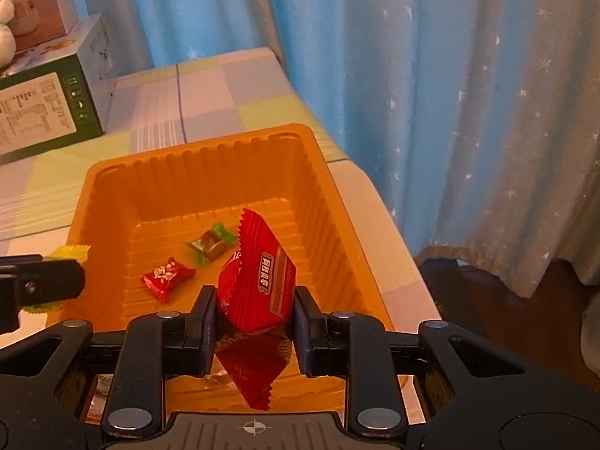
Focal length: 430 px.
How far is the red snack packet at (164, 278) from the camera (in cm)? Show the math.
Physical size ~ 3.4 cm
Opposite edges: (151, 291), (181, 263)
Size in pixels = sqrt((181 - 151)**2 + (291 - 263)**2) = 41 px
Depth = focal length * physical size / size in pixels = 430 * 3.4 / 41 = 35.7 cm
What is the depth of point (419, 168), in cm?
97.9
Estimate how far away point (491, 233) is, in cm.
108.6
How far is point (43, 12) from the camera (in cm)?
57.8
